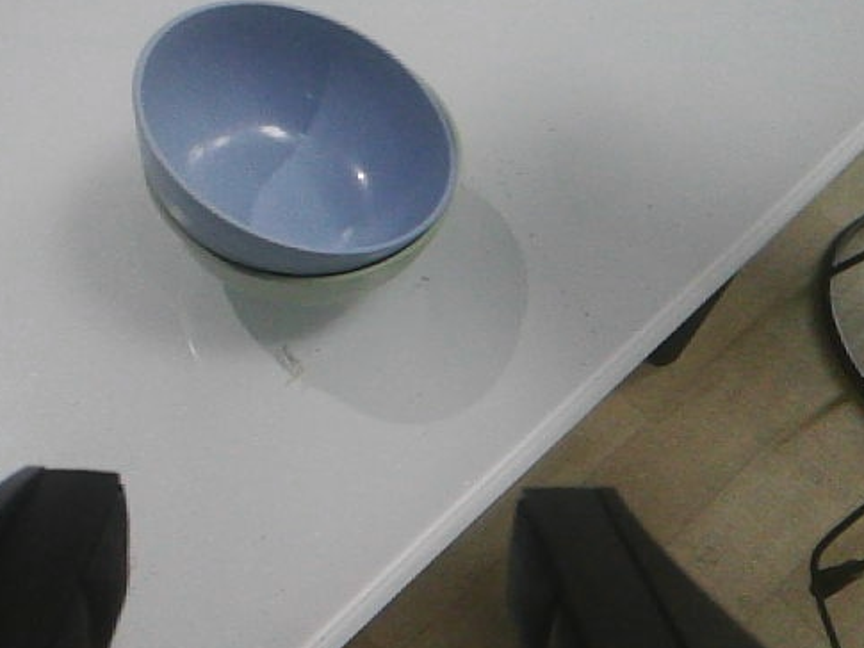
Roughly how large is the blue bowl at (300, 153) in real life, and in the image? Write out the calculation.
Physical size ≈ 12.7 cm
Edge pixels: (141, 138), (453, 138)
Size in pixels = 453 − 141 = 312 px
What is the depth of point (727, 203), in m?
0.432
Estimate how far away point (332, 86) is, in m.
0.408
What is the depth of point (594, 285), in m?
0.405
